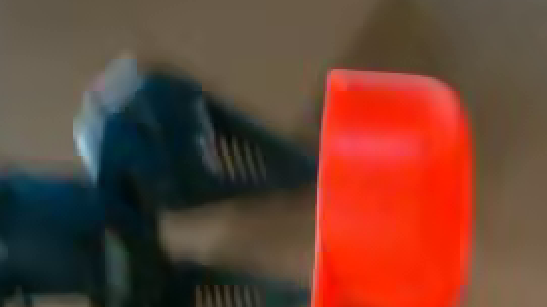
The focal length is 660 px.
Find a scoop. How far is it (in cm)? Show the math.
Location: (396, 162)
Opposite edges: (316, 233), (469, 243)
Size in pixels = sqrt((469 - 316)^2 + (243 - 233)^2) = 153 px
Actual size ≈ 2.6 cm
Distance = focal length * actual size / size in pixels = 660 * 2.6 / 153 = 11.2 cm
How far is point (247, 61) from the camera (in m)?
0.949
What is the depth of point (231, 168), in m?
0.249
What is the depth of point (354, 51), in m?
1.007
